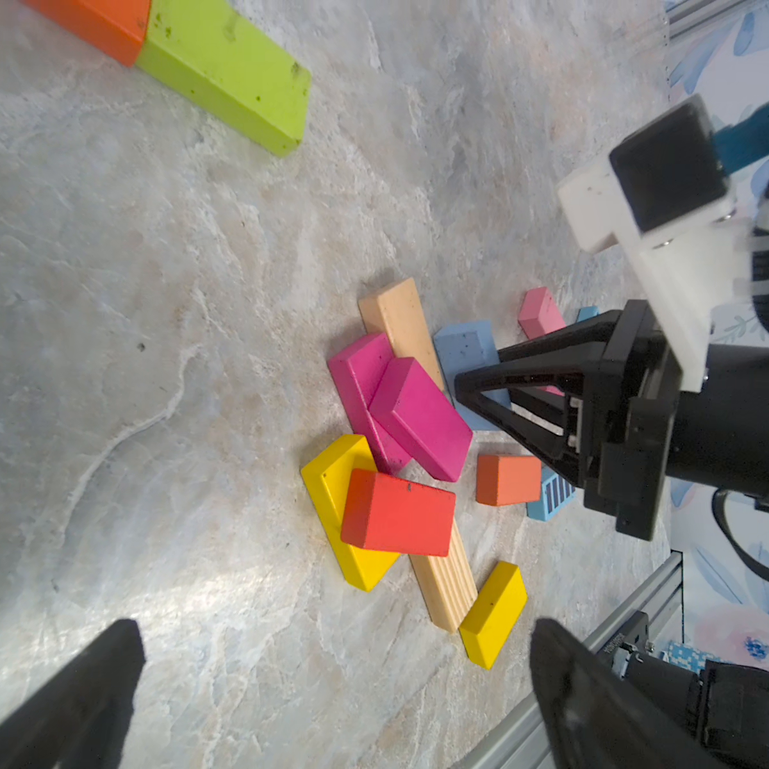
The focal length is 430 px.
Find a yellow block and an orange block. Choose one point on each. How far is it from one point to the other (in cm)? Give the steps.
Yellow block: at (498, 607), depth ≈ 26.9 cm
Orange block: at (507, 479), depth ≈ 27.5 cm
Difference in the image plane ≈ 7.4 cm
Depth difference = 27.5 − 26.9 = 0.6 cm
Straight-line distance = √(difference in the image plane² + depth difference²) = √(7.4² + 0.6²) = 7.4 cm
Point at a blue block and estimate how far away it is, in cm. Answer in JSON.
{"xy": [464, 343], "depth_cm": 24.1}
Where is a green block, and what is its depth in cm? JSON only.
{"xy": [207, 54], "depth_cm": 14.6}
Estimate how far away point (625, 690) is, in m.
0.071
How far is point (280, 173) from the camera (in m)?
0.182
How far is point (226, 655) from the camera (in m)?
0.165
